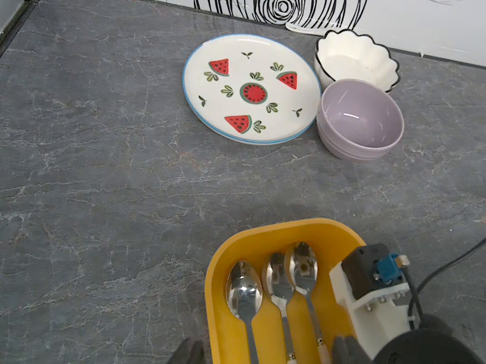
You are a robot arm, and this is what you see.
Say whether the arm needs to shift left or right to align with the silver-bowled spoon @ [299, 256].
Right
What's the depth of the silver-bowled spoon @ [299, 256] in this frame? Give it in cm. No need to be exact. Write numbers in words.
Thirty-two centimetres
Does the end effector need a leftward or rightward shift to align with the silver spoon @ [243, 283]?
Left
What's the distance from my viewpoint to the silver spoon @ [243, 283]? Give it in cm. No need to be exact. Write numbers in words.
Thirty-one centimetres
